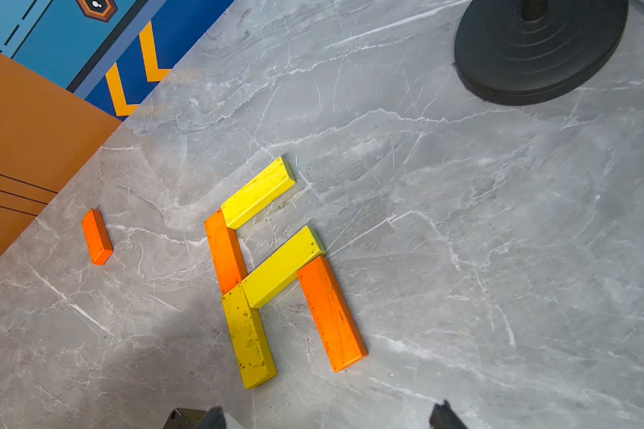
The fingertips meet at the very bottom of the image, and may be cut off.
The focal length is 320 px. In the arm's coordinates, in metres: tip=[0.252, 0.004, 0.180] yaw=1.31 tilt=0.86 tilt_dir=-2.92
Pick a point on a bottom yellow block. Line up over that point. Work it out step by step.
Bottom yellow block: pixel (245, 324)
Spot straight below the gripper: (439, 374)
Error right in the picture ≈ -0.176 m
Error up in the picture ≈ 0.035 m
Picture right, in the arm's axes = (cos(yaw), sin(yaw)) = (cos(1.31), sin(1.31)) = (0.258, 0.966)
Picture up, in the arm's axes = (-sin(yaw), cos(yaw)) = (-0.966, 0.258)
Move = error right × picture right + error up × picture up = -0.176 × (0.258, 0.966) + 0.035 × (-0.966, 0.258) = (-0.079, -0.161) m
New position = tip + move = (0.252, 0.004) + (-0.079, -0.161) = (0.173, -0.157) m
Length of the move = √((-0.079)² + (-0.161)²) = 0.179 m
Lined up before moving (within 0.02 m)? 0.179 ≥ 0.02, so no
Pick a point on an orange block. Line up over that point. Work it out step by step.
Orange block: pixel (341, 338)
Spot straight below the gripper: (439, 374)
Error right in the picture ≈ -0.074 m
Error up in the picture ≈ 0.024 m
Picture right, in the arm's axes = (cos(yaw), sin(yaw)) = (cos(1.31), sin(1.31)) = (0.258, 0.966)
Picture up, in the arm's axes = (-sin(yaw), cos(yaw)) = (-0.966, 0.258)
Move = error right × picture right + error up × picture up = -0.074 × (0.258, 0.966) + 0.024 × (-0.966, 0.258) = (-0.042, -0.065) m
New position = tip + move = (0.252, 0.004) + (-0.042, -0.065) = (0.210, -0.061) m
Length of the move = √((-0.042)² + (-0.065)²) = 0.077 m
Lined up before moving (within 0.02 m)? 0.077 ≥ 0.02, so no
